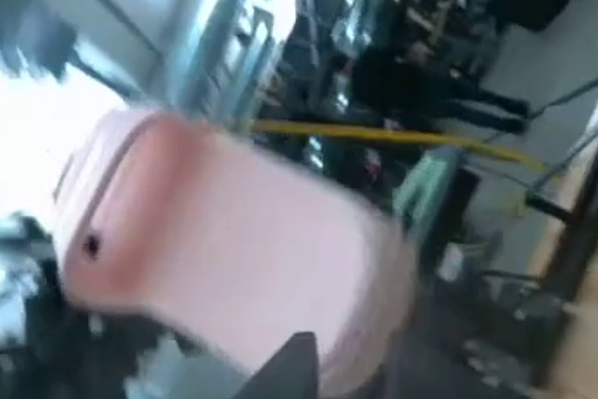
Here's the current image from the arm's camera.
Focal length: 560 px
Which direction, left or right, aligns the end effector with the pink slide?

left

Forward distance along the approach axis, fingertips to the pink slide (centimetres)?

16.2

